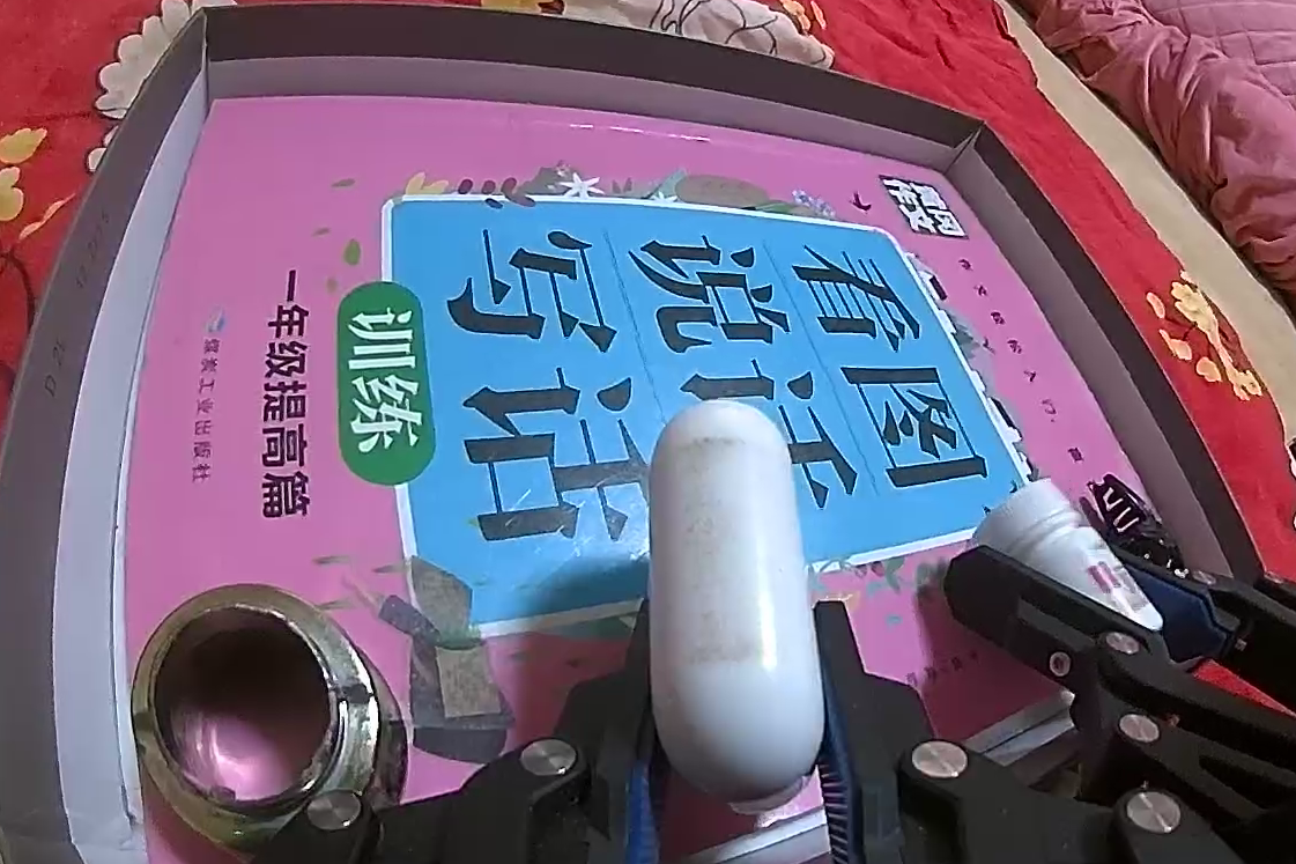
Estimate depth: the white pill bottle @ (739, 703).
The camera is 3.0 inches from the white pill bottle @ (739, 703).
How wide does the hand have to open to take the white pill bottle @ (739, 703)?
Something like 0.8 inches.
